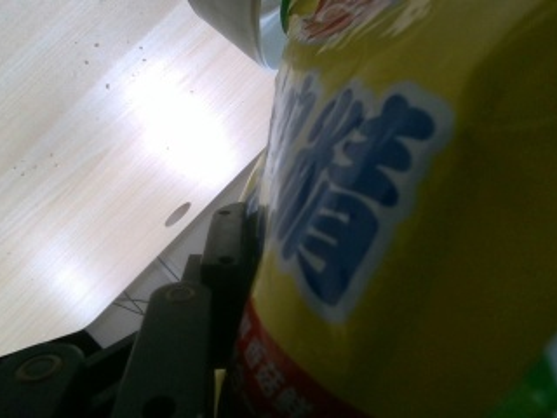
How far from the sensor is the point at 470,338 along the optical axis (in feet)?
0.174

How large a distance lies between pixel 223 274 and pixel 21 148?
17.8 centimetres

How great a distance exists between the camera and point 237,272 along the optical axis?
0.302ft

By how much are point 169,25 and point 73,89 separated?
69 millimetres

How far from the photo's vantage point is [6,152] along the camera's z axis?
19.6 centimetres

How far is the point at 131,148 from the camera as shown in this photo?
27.5 centimetres

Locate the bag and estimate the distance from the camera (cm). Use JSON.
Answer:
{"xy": [420, 216], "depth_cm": 5.3}

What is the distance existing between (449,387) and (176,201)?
376 mm

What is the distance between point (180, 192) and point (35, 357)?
13.29 inches

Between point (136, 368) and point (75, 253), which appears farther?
point (75, 253)

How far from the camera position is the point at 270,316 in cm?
6.7

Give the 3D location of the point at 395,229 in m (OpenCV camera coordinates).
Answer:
(0.016, 0.003, 0.054)

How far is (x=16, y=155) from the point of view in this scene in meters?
0.202

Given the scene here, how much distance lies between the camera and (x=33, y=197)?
23.5cm

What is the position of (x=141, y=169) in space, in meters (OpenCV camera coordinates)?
(-0.113, -0.032, 0.306)

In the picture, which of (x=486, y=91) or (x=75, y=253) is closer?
(x=486, y=91)

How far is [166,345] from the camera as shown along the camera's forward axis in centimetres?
6.7

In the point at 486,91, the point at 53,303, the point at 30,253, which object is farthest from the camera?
the point at 53,303
